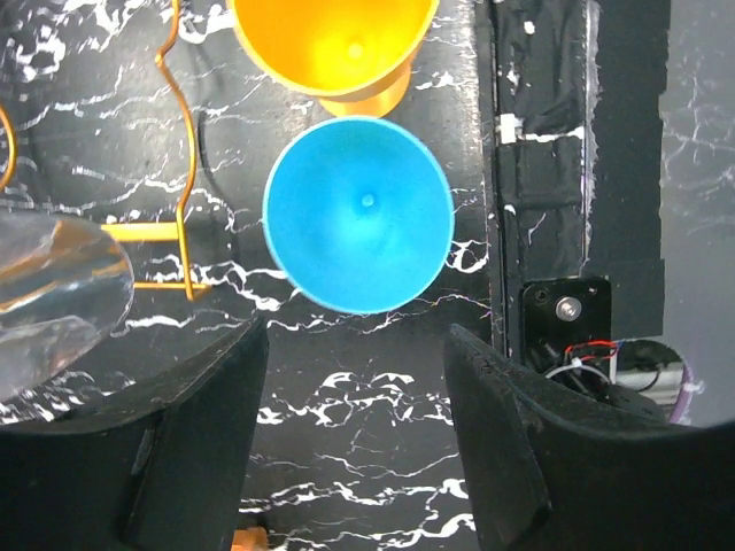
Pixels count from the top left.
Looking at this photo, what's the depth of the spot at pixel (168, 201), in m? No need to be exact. Roughly 0.36 m.
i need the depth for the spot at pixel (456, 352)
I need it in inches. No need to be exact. 5 in.
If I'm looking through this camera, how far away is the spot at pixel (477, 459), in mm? It's roughly 111 mm from the lens.
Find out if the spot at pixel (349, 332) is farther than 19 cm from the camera Yes.
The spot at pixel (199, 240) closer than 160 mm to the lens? No.
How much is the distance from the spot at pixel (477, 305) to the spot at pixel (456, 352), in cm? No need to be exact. They're about 24 cm apart.
